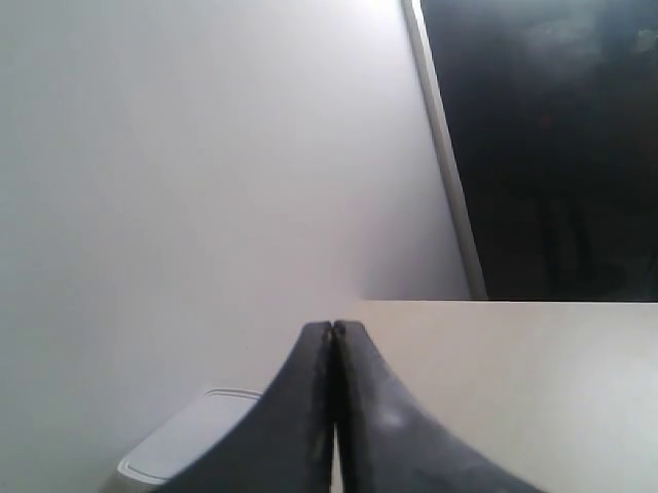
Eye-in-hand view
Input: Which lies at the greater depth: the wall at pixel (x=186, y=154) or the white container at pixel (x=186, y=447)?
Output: the wall
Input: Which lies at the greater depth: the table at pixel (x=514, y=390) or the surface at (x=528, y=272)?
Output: the surface at (x=528, y=272)
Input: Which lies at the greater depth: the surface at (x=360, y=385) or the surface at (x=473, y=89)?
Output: the surface at (x=473, y=89)
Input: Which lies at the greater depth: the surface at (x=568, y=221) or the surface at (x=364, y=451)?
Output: the surface at (x=568, y=221)
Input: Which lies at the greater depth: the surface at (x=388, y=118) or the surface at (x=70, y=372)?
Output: the surface at (x=388, y=118)
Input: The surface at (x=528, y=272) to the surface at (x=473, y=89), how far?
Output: 23.6 inches
